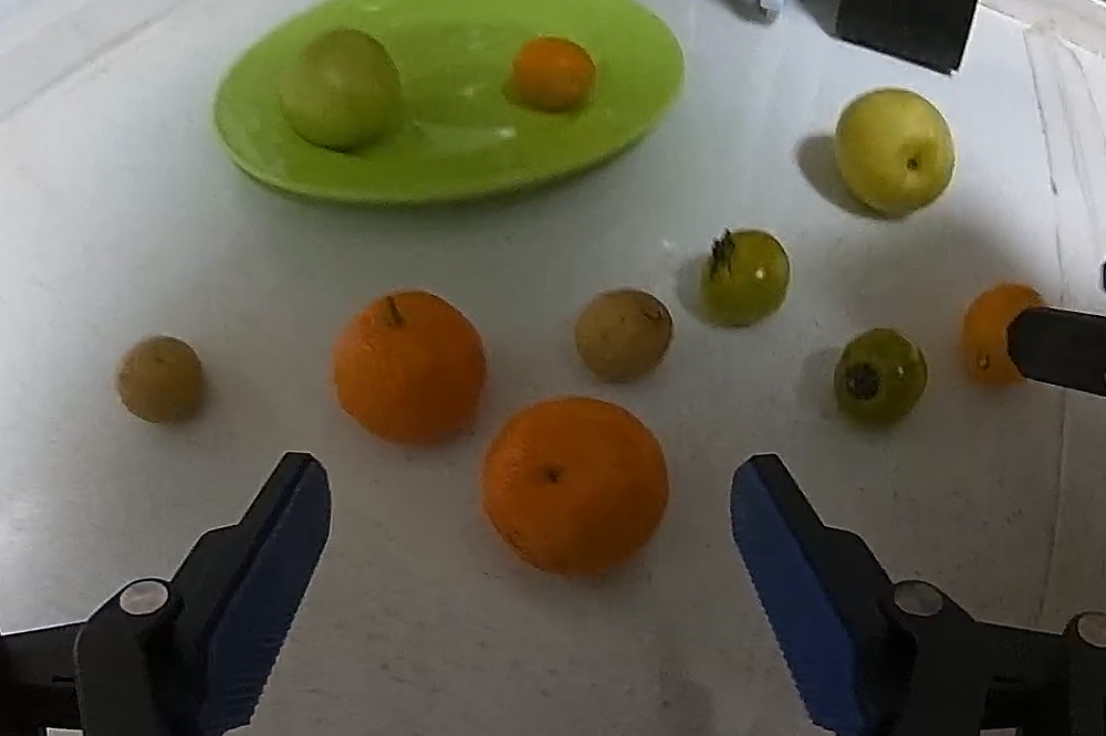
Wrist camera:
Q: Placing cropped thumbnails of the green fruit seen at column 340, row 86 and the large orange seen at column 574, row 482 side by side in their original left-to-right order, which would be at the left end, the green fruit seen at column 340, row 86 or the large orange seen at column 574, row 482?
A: The green fruit
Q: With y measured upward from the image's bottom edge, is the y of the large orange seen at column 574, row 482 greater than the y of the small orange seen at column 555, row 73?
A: No
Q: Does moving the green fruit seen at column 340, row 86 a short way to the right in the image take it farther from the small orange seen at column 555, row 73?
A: No
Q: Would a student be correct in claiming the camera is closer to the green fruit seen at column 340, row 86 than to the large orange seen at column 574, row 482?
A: No
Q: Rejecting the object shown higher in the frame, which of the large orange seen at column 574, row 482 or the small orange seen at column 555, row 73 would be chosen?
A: The large orange
